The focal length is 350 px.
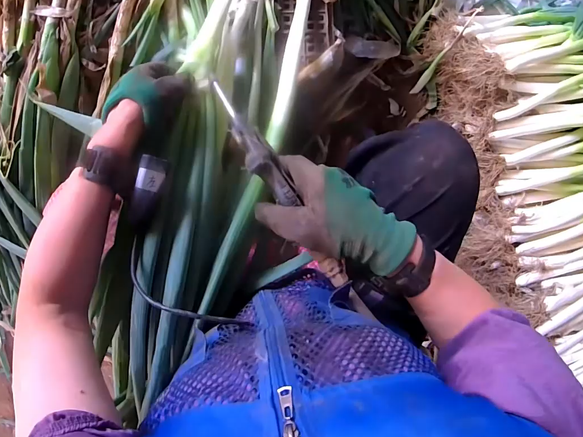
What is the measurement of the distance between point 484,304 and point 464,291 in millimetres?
40

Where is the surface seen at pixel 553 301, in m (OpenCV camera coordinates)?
(0.563, 0.188, 0.570)

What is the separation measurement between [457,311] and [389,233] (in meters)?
0.121

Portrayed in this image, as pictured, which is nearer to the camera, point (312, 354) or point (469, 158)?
point (312, 354)

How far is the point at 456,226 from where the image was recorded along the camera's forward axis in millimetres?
410

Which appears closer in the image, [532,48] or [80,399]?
[80,399]

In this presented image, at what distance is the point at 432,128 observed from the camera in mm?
409

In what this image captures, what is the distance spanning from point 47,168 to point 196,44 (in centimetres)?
32.7

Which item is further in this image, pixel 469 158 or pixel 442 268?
pixel 469 158

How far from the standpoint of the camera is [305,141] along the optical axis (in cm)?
77.9

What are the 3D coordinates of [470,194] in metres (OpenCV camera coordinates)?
(0.238, -0.026, 0.415)

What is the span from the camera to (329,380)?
0.236m

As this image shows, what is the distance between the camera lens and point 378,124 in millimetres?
865

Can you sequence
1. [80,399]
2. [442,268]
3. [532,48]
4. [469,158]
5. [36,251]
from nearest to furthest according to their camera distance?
[80,399] → [36,251] → [442,268] → [469,158] → [532,48]

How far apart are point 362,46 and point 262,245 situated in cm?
59.1

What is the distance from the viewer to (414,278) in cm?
32.2

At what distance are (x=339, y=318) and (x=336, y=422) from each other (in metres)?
0.105

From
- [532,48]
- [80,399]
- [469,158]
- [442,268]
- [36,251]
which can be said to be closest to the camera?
[80,399]

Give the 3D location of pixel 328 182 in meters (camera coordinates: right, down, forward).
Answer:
(0.036, -0.034, 0.331)

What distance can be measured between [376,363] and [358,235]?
0.118 m

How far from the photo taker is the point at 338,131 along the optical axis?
82.4 centimetres

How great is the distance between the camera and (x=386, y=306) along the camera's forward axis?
0.374 m

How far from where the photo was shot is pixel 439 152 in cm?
39.3
